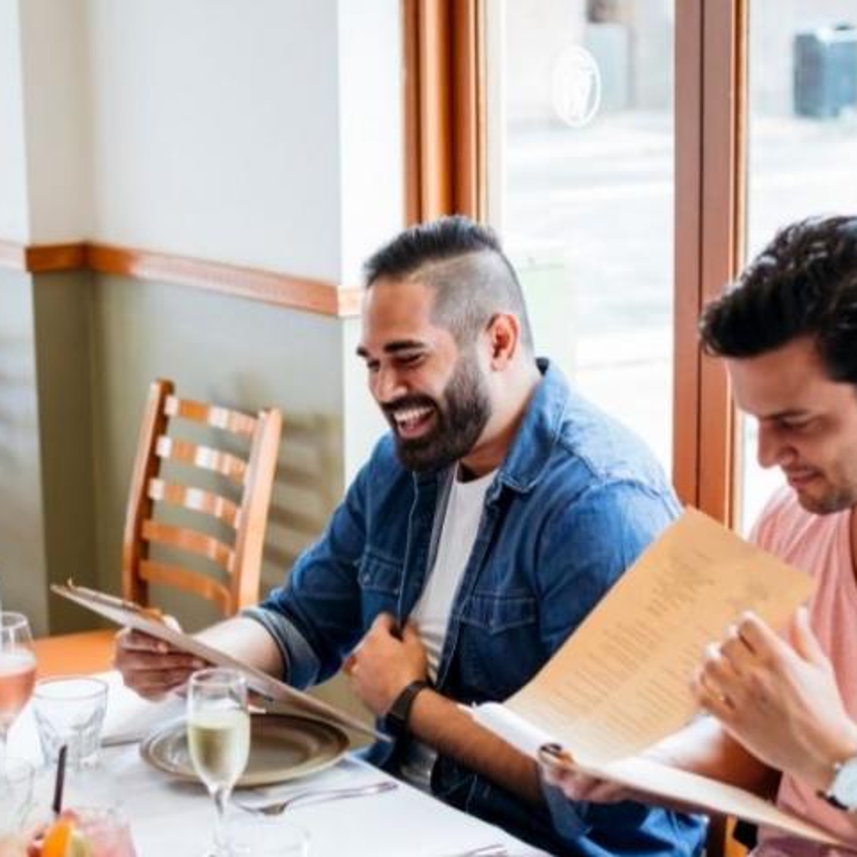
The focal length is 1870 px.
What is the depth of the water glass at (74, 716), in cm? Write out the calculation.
Edge pixels: (81, 677), (81, 767)
True size ≈ 9.6 cm
Size in the image = 767 - 677 = 90 px
Distance = focal length * true size / size in the image = 1870 * 9.6 / 90 = 199.5 cm
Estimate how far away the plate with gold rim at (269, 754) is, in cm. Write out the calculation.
Edge pixels: (141, 757), (353, 741)
True size ≈ 23.6 cm
Size in the image = sqrt((353 - 141)^2 + (757 - 741)^2) = 213 px
Distance = focal length * true size / size in the image = 1870 * 23.6 / 213 = 207.2 cm
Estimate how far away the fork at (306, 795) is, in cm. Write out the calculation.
Edge pixels: (244, 812), (396, 783)
True size ≈ 16.1 cm
Size in the image = sqrt((396 - 244)^2 + (812 - 783)^2) = 155 px
Distance = focal length * true size / size in the image = 1870 * 16.1 / 155 = 194.2 cm
